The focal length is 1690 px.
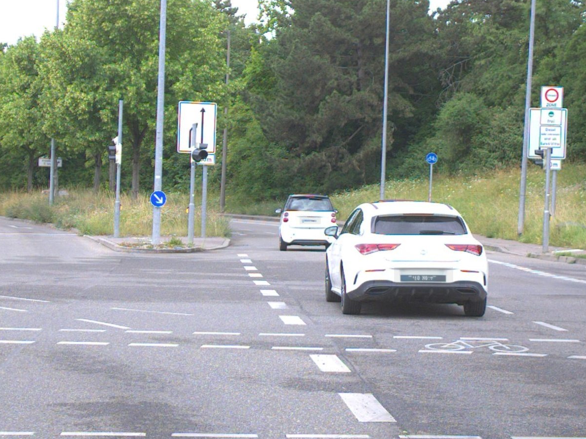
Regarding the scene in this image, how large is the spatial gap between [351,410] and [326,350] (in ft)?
14.8

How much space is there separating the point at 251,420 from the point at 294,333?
7.18m

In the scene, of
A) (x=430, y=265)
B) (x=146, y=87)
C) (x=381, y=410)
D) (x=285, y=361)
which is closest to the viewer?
(x=381, y=410)

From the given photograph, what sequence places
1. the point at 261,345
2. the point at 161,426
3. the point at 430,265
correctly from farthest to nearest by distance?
the point at 430,265, the point at 261,345, the point at 161,426

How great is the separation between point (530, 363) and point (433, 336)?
3.01 meters

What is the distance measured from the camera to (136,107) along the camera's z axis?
52.1 meters

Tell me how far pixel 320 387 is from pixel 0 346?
408 centimetres

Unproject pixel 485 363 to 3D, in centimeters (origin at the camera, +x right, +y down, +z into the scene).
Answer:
(172, 128, 1512)

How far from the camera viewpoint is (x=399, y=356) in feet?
51.6

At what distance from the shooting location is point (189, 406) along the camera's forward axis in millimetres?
11648

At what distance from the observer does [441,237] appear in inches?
794

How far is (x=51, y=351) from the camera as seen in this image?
15.4 meters

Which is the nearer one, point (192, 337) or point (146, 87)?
point (192, 337)

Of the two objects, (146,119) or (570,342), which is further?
(146,119)

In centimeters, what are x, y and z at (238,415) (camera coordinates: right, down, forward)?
(-37, 131, 1133)

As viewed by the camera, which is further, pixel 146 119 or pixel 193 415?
pixel 146 119

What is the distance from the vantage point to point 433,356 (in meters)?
15.7

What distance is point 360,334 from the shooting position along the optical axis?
1812 centimetres

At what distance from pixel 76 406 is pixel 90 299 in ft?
39.1

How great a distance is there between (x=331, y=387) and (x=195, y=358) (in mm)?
2373

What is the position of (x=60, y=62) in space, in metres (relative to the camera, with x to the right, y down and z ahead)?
(-9.62, -6.48, 69.45)

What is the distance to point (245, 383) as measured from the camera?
13155mm

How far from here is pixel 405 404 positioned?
11.9 metres
